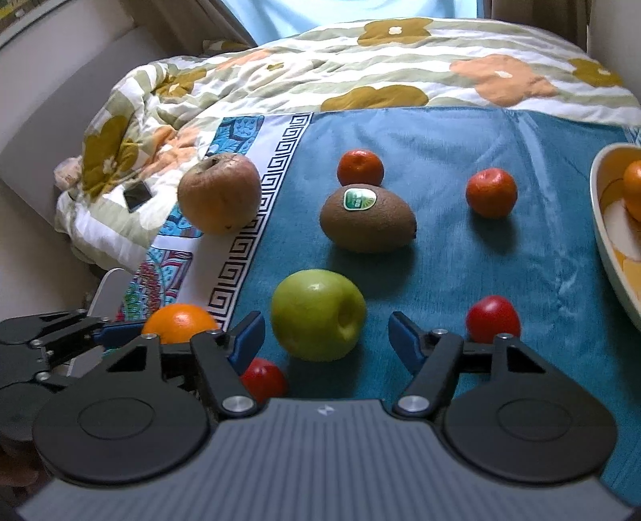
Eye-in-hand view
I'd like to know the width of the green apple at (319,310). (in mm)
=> About 47 mm.
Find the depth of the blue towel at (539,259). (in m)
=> Looks like 0.168 m.
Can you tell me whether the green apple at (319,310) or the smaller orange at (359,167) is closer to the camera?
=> That's the green apple.
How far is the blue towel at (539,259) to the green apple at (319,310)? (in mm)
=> They're about 157 mm apart.
